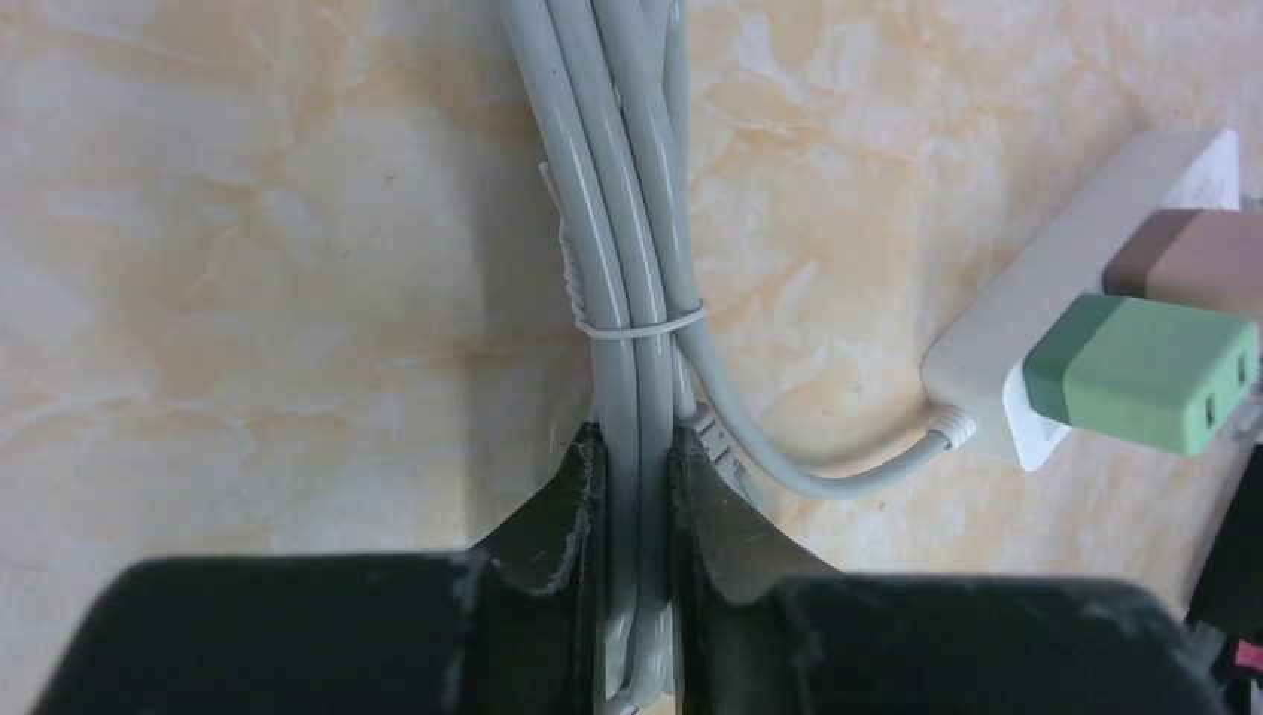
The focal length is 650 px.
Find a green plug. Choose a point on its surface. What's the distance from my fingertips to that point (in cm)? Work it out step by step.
Where the fingertips would meet: pixel (642, 441), depth ≈ 14.9 cm
Green plug: pixel (1143, 365), depth ≈ 17.8 cm
Ahead = object depth - fingertip depth = 17.8 - 14.9 = 2.9 cm
Right of the fingertips ≈ 14.1 cm
Down from the fingertips ≈ -1.7 cm
Straight-line distance = √(ahead² + right² + down²) = √(2.9² + 14.1² + (-1.7)²) = 14.5 cm
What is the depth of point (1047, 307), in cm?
21.1
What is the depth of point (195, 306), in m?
0.12
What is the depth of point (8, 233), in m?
0.10
